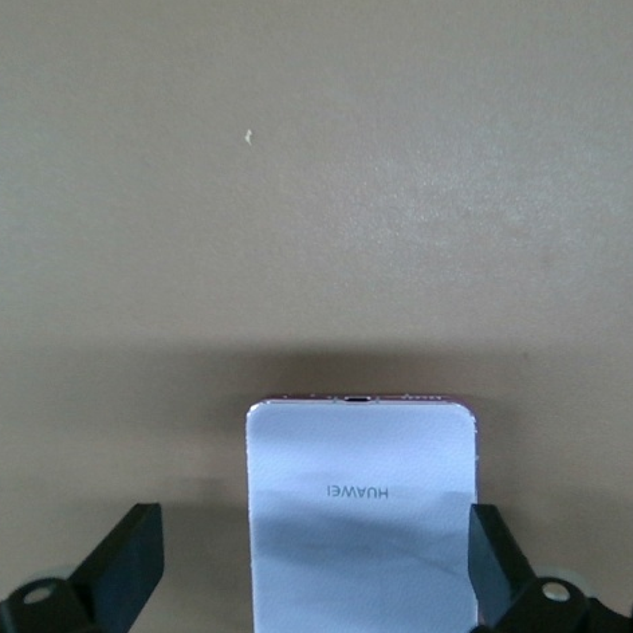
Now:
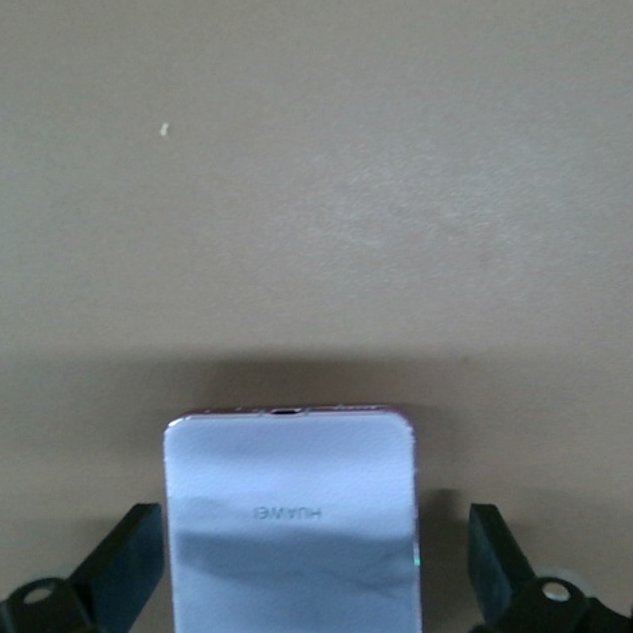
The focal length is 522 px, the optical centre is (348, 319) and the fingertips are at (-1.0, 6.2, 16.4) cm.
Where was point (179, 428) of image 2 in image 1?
[259, 411]
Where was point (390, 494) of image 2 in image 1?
[454, 478]
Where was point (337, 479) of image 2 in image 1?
[404, 463]
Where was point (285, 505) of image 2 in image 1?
[356, 484]
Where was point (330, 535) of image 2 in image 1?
[396, 514]
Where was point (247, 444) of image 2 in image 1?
[322, 428]
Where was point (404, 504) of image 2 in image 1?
[466, 488]
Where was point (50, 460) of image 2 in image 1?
[139, 438]
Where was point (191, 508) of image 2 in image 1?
[269, 485]
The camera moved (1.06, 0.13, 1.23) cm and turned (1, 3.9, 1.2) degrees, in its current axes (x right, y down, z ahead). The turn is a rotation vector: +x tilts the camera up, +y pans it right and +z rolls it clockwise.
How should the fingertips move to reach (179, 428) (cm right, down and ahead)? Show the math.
Match in image 1: (259, 411)
Lens distortion: small
With the camera's turn undone = (259, 411) rotated by (-1, -3.9, -1.2) degrees = (224, 424)
Parallax in x = 224 - 179 = 45 px
Pixels from centre = 224 - 348 = -124 px
Depth = (focal length × move right - pixels from centre × move ahead) / parallax = (522 × 1.06 - (-124) × 1.23) / 45 = (553.32 - (-152.52)) / 45 = 705.84 / 45 = 15.7 cm
Right of the camera = (x - centre x) × depth / focal length = (179 - 348) × 15.7 / 522 = -5.1 cm
Down from the camera = (y - centre y) × depth / focal length = (428 - 319) × 15.7 / 522 = 3.3 cm
From the fingertips = (right, down, depth) - fingertips = (-5.1, 3.3, 15.7) - (-1.0, 6.2, 16.4) = (-4.1, -2.9, -0.7) cm
If I closed now, would that point be between the fingertips? no
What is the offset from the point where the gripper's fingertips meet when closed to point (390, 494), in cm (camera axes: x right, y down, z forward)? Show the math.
Match in image 1: (454, 478)
Lens distortion: small
With the camera's turn undone = (454, 478) rotated by (-1, -3.9, -1.2) degrees = (421, 484)
Parallax in x = 421 - 390 = 31 px
Pixels from centre = 421 - 348 = 73 px
Depth = (focal length × move right - pixels from centre × move ahead) / parallax = (522 × 1.06 - 73 × 1.23) / 31 = (553.32 - 89.79) / 31 = 463.53 / 31 = 15.0 cm
Right of the camera = (x - centre x) × depth / focal length = (390 - 348) × 15.0 / 522 = 1.2 cm
Down from the camera = (y - centre y) × depth / focal length = (494 - 319) × 15.0 / 522 = 5.0 cm
From the fingertips = (right, down, depth) - fingertips = (1.2, 5.0, 15.0) - (-1.0, 6.2, 16.4) = (2.2, -1.2, -1.4) cm
If I closed now, would that point be between the fingertips? maybe
